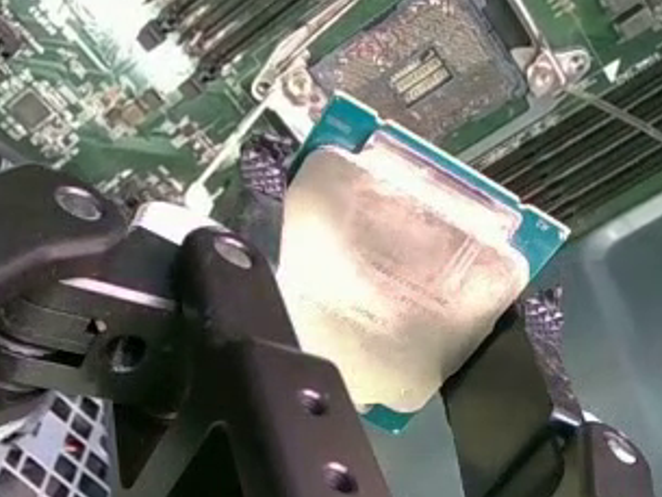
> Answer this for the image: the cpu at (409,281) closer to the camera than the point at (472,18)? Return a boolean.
true
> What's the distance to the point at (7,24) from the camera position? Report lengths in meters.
0.303 meters
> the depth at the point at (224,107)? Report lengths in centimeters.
31.6 centimeters
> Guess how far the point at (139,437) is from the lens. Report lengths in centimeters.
10.7 centimeters
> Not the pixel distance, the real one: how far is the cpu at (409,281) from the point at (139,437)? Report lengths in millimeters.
56 millimeters
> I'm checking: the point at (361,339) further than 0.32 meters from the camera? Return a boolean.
false
